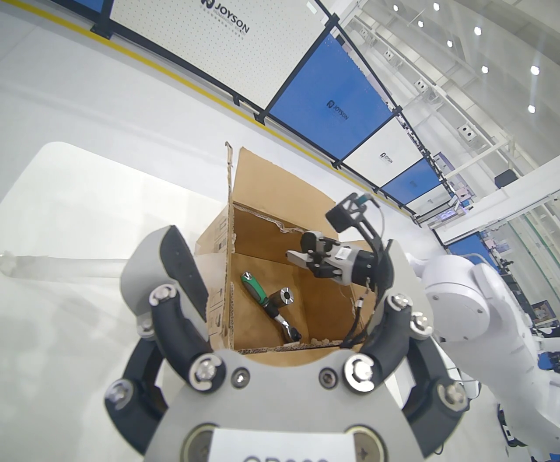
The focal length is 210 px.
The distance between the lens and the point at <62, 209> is 32cm.
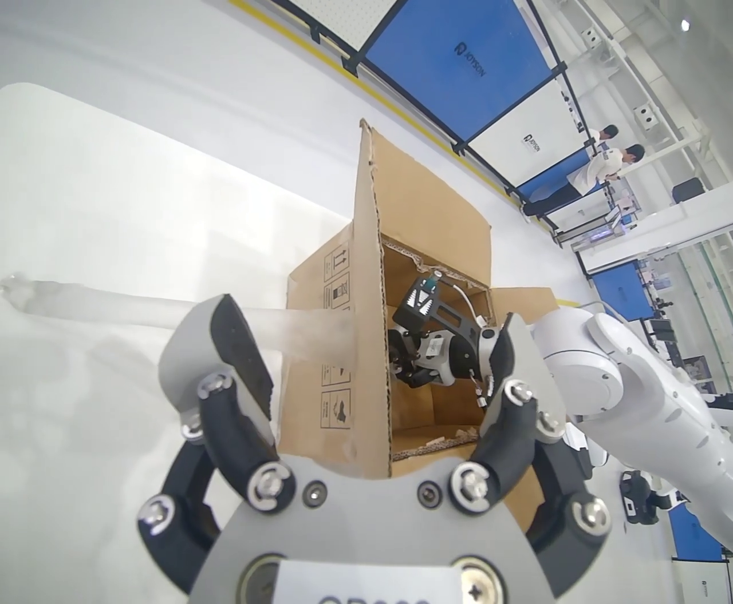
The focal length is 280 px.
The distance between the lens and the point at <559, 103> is 250cm.
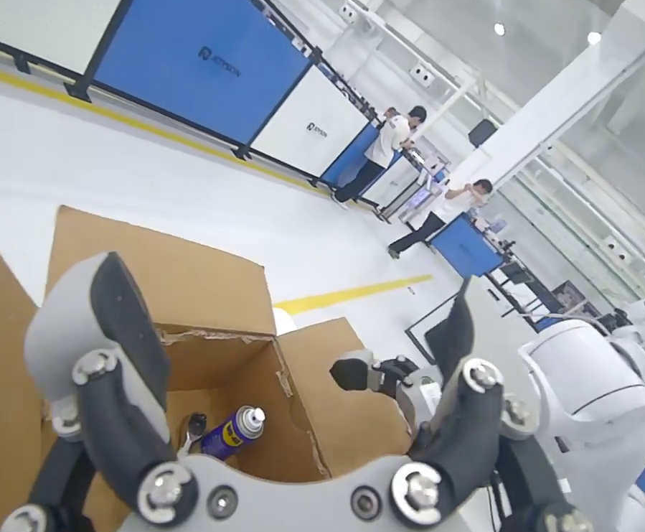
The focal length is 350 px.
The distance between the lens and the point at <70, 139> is 164cm.
